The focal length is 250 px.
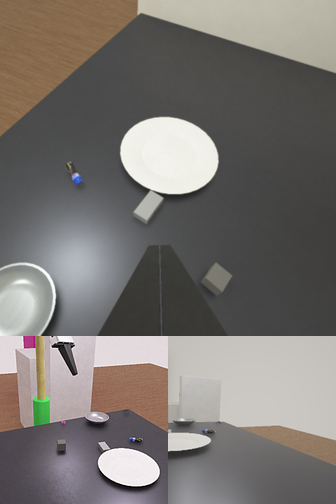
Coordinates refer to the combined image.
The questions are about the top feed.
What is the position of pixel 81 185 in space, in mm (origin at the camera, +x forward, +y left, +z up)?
(455, 158, -31)

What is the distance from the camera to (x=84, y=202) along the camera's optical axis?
0.440 meters

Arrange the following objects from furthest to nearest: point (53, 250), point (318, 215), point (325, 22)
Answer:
point (325, 22) > point (318, 215) > point (53, 250)

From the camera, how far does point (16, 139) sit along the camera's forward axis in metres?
0.498

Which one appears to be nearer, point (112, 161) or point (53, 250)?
point (53, 250)

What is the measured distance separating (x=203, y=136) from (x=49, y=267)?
378 millimetres

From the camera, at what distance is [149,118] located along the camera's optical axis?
1.912 ft

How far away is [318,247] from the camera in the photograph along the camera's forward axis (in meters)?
0.451

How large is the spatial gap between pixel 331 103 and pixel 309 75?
126 mm

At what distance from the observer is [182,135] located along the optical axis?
1.826 feet

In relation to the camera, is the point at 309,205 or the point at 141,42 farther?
the point at 141,42

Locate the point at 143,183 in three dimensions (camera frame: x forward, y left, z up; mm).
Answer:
(461, 44, -29)

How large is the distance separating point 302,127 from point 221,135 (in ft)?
0.706

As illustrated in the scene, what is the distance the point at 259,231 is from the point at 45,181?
39.2 cm

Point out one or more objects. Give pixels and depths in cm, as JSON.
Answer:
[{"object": "block", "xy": [148, 207], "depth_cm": 43.4}, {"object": "bowl", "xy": [10, 303], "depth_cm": 33.5}, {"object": "battery", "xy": [74, 174], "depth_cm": 45.4}, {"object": "plate", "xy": [169, 155], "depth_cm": 52.1}]

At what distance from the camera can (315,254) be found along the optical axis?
0.443m

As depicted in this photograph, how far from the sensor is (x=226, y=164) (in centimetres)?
53.3

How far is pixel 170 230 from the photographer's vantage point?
0.431 m
